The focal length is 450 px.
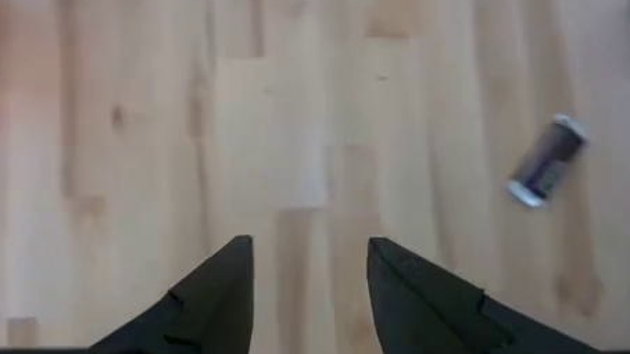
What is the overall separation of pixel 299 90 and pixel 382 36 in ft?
0.28

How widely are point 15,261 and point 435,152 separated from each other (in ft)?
1.17

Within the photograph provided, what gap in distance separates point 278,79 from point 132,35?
0.434ft

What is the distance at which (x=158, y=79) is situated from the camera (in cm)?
37.1

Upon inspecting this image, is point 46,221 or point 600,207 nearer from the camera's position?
point 46,221

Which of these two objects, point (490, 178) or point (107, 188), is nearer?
point (107, 188)

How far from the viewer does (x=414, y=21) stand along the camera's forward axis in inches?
15.52

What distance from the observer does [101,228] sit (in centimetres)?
35.4

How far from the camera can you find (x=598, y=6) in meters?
0.41

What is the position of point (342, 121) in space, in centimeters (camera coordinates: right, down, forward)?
(2.1, -4.6, 37.9)

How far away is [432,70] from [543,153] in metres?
0.11

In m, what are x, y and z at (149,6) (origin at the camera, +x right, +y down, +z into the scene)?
(-0.144, -0.149, 0.378)

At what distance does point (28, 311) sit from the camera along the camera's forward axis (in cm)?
34.2

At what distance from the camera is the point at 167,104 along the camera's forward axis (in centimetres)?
36.9

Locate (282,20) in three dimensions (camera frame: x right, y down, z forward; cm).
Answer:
(-2.9, -13.5, 38.5)

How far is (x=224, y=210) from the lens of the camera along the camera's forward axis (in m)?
0.36

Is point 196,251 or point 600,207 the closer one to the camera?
point 196,251

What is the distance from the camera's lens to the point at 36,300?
343 mm

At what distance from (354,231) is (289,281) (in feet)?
0.22

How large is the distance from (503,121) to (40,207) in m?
0.39

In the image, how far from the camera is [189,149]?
14.44 inches
